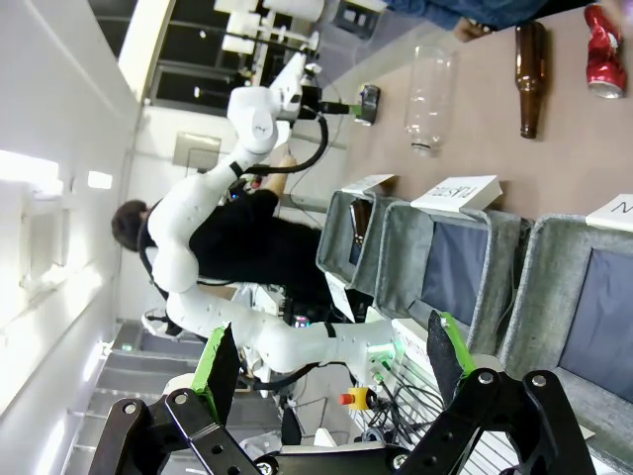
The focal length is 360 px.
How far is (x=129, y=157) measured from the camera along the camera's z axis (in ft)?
16.69

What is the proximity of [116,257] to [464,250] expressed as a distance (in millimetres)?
5532

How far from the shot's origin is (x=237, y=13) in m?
4.71

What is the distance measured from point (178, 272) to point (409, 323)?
0.51 meters

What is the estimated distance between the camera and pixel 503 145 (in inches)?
20.86

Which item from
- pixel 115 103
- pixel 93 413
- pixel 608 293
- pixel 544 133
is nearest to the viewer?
pixel 608 293

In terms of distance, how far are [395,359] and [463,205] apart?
23.67 inches

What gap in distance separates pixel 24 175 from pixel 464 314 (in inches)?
108.75

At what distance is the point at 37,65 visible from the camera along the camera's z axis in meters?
1.72

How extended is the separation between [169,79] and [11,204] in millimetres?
4286

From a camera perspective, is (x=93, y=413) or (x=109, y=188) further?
(x=109, y=188)

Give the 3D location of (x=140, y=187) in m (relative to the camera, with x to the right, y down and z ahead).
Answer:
(-2.826, -0.918, 5.304)

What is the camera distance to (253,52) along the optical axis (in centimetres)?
494.4

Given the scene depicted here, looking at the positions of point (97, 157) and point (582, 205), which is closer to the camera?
point (582, 205)

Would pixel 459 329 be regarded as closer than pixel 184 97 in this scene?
Yes

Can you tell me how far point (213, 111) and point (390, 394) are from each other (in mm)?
5691

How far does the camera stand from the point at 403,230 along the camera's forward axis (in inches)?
27.85

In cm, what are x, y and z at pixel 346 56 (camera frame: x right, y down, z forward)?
(33.9, -209.2, 364.9)

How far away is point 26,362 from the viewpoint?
1.96m

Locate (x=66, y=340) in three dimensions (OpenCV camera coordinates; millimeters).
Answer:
(-2569, 992, 2995)

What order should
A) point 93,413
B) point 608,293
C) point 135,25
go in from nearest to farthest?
point 608,293 → point 93,413 → point 135,25

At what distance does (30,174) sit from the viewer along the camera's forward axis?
202.3 centimetres

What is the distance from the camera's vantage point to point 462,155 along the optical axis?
631mm
